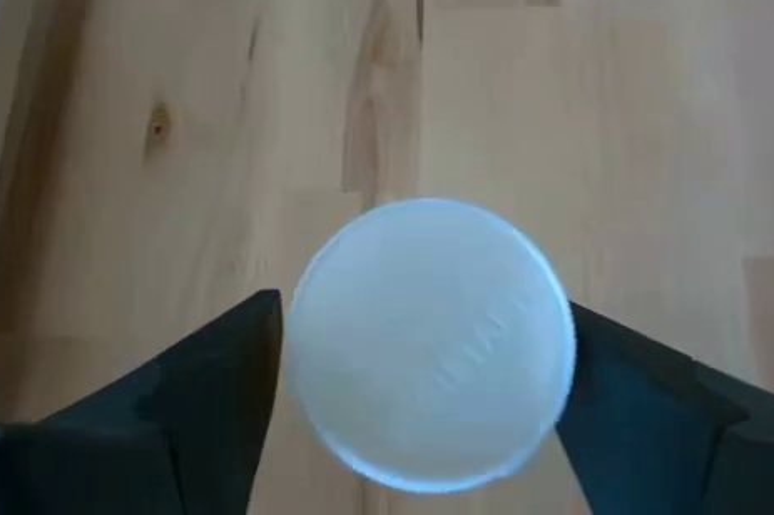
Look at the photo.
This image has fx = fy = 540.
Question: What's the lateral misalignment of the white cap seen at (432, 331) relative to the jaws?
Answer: 0.3 centimetres to the right.

